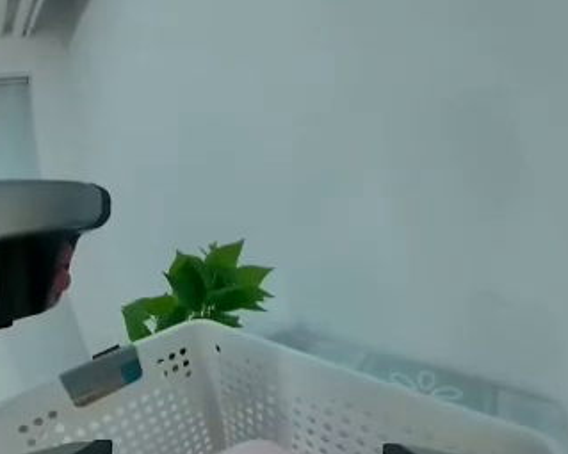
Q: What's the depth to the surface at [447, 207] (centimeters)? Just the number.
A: 49.3
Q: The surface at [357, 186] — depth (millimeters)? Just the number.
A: 595
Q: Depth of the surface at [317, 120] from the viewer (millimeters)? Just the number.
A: 630
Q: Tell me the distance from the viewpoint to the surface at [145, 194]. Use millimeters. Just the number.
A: 1100
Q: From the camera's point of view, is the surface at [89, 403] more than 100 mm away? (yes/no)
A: yes
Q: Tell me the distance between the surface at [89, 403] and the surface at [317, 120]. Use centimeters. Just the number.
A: 65.9
